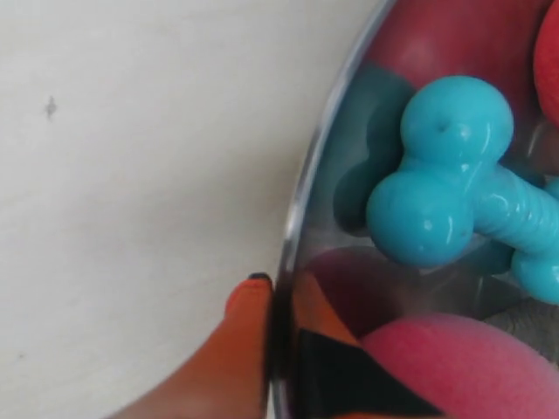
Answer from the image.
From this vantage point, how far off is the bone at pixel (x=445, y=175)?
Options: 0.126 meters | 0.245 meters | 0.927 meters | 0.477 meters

0.126 meters

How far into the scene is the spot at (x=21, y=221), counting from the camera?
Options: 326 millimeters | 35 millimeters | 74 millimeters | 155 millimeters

155 millimeters

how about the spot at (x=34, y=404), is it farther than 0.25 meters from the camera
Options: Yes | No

No

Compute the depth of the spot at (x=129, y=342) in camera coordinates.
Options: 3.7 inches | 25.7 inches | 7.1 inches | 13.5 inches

7.1 inches

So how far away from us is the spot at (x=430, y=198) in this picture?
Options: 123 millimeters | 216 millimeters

123 millimeters

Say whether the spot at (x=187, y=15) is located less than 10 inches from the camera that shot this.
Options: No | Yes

Yes

